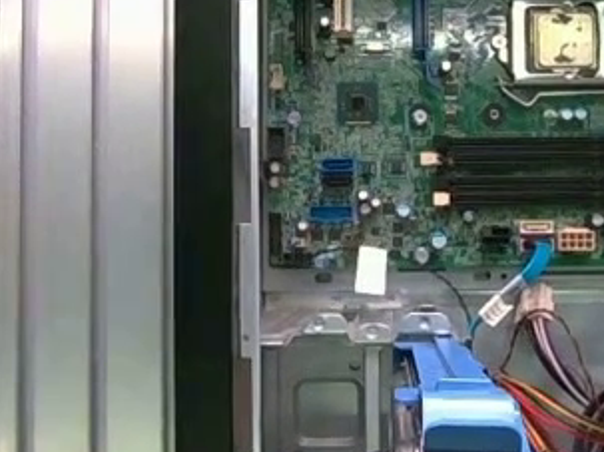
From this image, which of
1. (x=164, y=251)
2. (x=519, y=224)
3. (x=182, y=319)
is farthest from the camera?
(x=164, y=251)

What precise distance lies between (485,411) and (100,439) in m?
0.349

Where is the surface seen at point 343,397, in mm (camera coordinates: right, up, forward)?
(24, -93, 433)

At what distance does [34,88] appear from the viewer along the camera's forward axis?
46.0 centimetres

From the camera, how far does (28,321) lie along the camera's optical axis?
1.500 feet

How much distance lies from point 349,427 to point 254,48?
23.6 cm

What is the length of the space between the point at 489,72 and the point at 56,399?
297mm

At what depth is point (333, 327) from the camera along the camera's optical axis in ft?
0.902

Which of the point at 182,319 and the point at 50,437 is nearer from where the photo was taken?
the point at 182,319

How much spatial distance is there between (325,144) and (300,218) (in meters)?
0.042

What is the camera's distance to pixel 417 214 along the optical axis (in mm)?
414

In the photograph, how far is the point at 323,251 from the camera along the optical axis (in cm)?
41.8

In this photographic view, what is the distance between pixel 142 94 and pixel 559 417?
0.280 m

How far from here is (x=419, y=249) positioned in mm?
410

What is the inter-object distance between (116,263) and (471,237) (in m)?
0.196

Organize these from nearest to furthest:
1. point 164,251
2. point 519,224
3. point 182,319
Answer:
point 182,319
point 519,224
point 164,251

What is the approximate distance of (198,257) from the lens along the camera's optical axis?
10.45 inches

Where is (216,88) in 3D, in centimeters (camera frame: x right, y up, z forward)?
(-2.8, 4.6, 26.6)

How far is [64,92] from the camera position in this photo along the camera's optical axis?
45.8 cm

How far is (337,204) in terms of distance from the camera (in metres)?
0.418

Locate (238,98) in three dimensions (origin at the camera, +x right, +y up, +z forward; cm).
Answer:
(-2.1, 4.3, 27.1)

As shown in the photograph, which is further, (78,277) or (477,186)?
(78,277)

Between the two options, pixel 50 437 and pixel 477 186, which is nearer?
pixel 477 186
